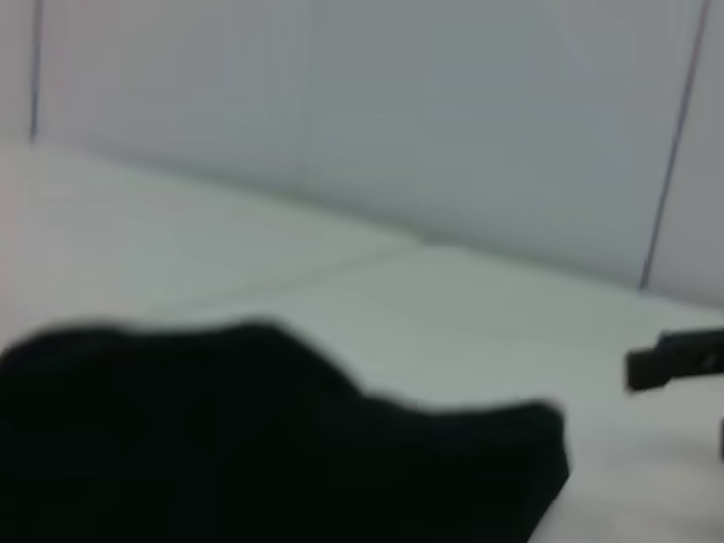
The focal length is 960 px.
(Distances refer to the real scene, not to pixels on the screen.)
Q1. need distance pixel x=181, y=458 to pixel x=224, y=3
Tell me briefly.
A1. Pixel x=181, y=458 and pixel x=224, y=3 sit about 0.709 m from each other.

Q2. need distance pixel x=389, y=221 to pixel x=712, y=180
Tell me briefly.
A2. Pixel x=389, y=221 and pixel x=712, y=180 sit about 0.288 m from each other.

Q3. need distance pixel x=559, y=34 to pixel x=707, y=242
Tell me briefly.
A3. Pixel x=559, y=34 and pixel x=707, y=242 sit about 0.216 m from each other.

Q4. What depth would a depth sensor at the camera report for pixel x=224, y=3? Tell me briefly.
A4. The photo places pixel x=224, y=3 at a depth of 0.990 m.

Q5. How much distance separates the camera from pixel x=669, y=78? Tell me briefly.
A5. The photo places pixel x=669, y=78 at a depth of 0.819 m.

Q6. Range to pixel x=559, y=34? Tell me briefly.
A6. Pixel x=559, y=34 lies at roughly 0.851 m from the camera.

